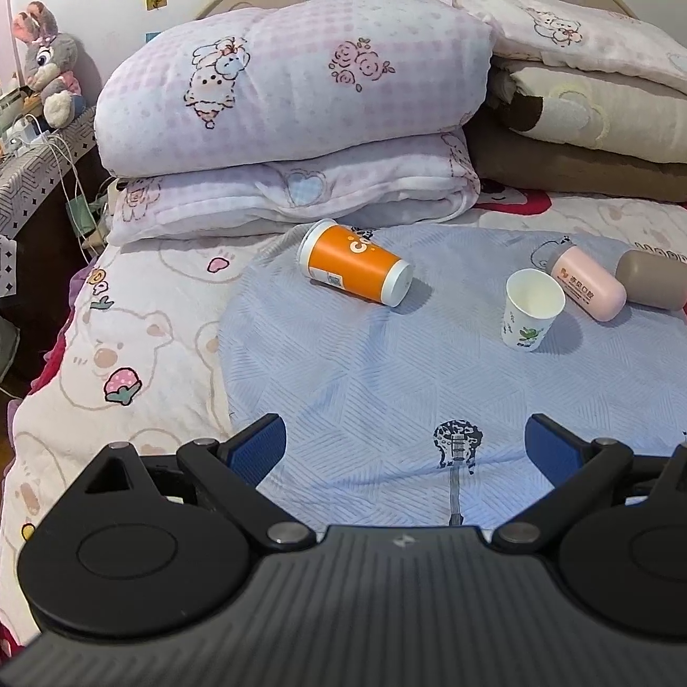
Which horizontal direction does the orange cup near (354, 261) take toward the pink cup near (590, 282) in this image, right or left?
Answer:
right
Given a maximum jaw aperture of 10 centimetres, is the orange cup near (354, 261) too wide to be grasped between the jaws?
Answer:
no
